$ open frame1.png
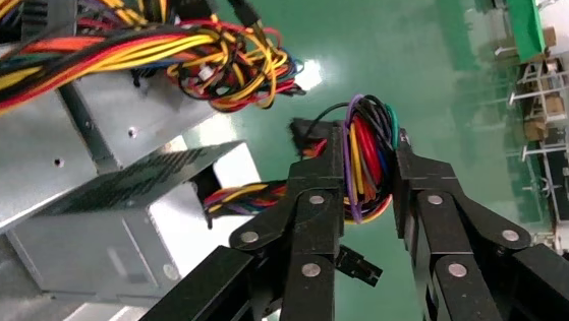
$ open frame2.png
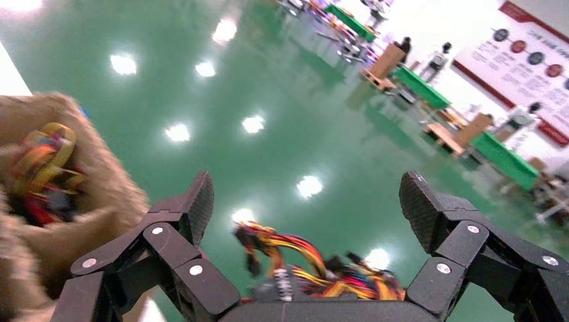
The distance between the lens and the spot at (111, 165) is 32.8cm.
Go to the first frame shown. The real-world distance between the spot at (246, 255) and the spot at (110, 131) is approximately 14.7cm.
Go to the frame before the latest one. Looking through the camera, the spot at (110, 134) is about 21.9cm away.
